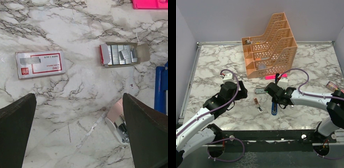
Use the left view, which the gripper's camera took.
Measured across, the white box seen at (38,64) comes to 36mm.
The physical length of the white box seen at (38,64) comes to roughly 66mm.
